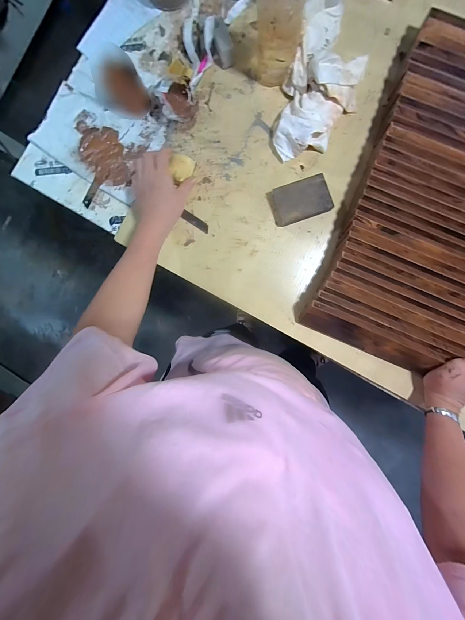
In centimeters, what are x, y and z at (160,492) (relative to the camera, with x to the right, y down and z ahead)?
(-4.4, 11.0, 17.0)

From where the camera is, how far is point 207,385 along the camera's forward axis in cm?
27.5

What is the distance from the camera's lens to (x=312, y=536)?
0.194 meters

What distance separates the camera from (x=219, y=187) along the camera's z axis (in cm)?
46.3

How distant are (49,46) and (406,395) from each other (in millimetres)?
2241

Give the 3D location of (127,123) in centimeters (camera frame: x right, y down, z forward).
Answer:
(-21.3, -38.9, 47.1)

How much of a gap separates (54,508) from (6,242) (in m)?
1.881

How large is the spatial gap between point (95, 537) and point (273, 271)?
1.364 feet

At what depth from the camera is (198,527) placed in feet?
0.541

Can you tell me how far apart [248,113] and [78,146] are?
14.04 inches

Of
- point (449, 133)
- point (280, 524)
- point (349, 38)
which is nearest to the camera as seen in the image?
point (280, 524)

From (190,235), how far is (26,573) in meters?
0.444

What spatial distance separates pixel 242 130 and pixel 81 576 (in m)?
0.583

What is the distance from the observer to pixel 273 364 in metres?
0.445

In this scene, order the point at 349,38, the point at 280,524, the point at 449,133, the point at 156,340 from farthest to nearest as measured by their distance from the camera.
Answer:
the point at 156,340
the point at 349,38
the point at 449,133
the point at 280,524

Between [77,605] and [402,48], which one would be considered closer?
[77,605]

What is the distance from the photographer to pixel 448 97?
0.372 m

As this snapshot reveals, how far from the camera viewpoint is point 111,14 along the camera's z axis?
0.455 m

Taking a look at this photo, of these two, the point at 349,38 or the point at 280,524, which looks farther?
the point at 349,38

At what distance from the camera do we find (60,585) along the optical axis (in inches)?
4.95

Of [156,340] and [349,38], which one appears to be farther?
[156,340]

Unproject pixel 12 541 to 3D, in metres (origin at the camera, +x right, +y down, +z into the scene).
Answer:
(-0.098, 0.102, 0.129)

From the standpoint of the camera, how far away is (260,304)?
0.485m
